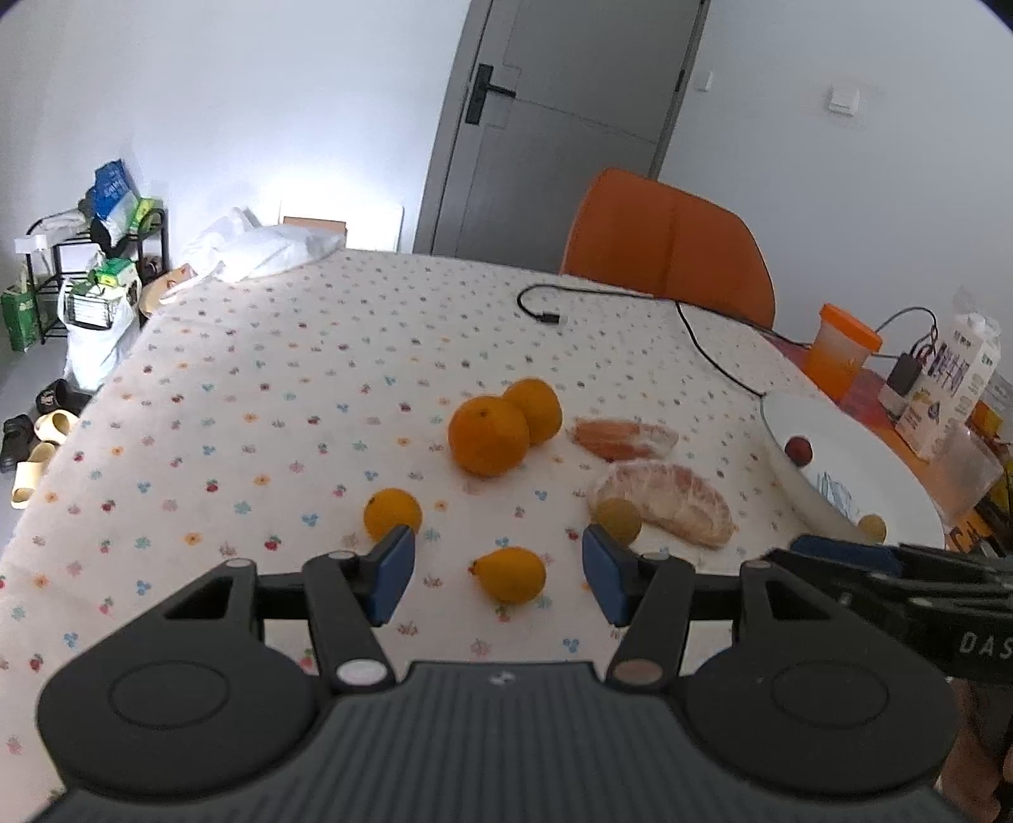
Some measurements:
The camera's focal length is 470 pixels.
Q: What is the depth value of the small orange fruit near (487, 432)? Use cm.
A: 22.9 cm
Q: 7 cm wide hole, the small orange fruit near (487, 432) pass or not
A: yes
Q: Estimate the camera's range to the orange cup. Use cm.
A: 49.0 cm
